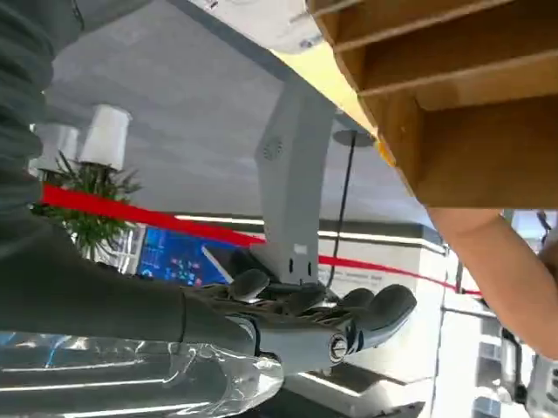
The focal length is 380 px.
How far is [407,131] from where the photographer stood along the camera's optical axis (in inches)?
8.74

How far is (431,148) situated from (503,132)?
40mm

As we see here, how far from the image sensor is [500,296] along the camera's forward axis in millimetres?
638

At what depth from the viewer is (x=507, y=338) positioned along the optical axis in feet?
5.848

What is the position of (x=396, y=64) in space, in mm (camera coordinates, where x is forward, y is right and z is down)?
(177, 56, -69)

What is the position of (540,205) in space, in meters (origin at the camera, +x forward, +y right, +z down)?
(0.186, 0.134, -0.002)

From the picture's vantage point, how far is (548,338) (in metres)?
0.630

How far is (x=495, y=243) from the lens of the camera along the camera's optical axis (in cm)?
60.9

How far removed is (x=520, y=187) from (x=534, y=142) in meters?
0.026

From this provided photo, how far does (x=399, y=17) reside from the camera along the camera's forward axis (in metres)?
0.152

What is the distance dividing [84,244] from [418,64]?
9.226 ft

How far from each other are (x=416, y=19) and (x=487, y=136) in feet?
0.325

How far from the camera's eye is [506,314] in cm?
64.8

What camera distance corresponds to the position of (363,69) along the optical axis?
0.188 metres

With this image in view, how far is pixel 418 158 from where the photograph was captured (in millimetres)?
231

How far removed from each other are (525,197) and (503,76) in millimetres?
66

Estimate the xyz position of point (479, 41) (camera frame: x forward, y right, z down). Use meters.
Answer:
(0.153, 0.084, -0.070)

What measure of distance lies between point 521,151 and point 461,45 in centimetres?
7.8
